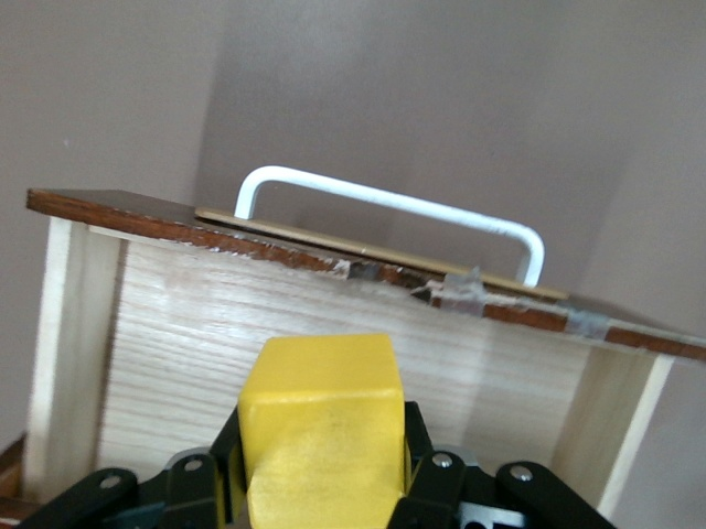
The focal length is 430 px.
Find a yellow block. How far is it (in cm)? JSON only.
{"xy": [320, 435], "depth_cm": 12.8}
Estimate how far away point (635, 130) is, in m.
0.357
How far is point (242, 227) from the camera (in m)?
0.213
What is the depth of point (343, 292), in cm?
26.2
